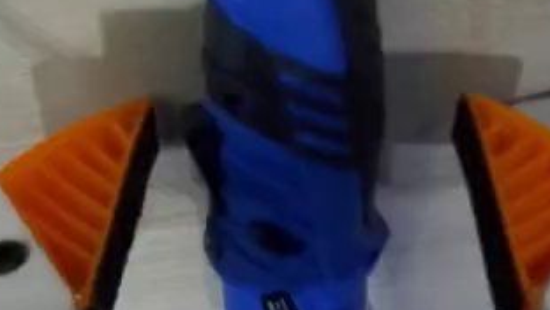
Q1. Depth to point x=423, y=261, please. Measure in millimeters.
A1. Depth: 244 mm.

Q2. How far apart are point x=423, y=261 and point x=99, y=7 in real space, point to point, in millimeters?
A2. roughly 147 mm

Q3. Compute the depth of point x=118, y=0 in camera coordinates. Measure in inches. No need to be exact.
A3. About 7 in.

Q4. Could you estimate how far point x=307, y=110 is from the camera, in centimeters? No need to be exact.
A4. Depth: 16 cm.

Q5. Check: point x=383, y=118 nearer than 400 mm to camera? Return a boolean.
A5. True

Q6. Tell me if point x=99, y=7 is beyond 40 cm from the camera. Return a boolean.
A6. False

